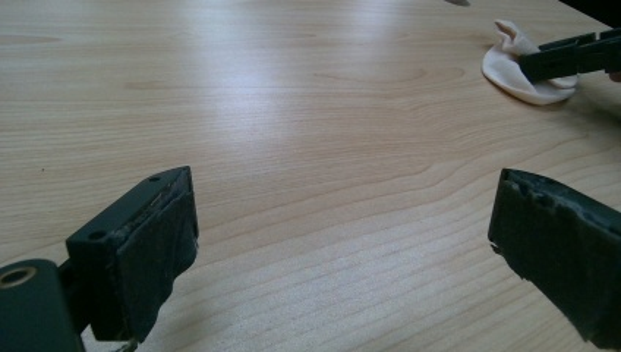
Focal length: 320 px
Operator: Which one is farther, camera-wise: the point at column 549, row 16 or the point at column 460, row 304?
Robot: The point at column 549, row 16.
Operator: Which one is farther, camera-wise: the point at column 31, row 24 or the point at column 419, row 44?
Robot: The point at column 419, row 44.
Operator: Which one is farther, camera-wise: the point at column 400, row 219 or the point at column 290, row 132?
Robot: The point at column 290, row 132.
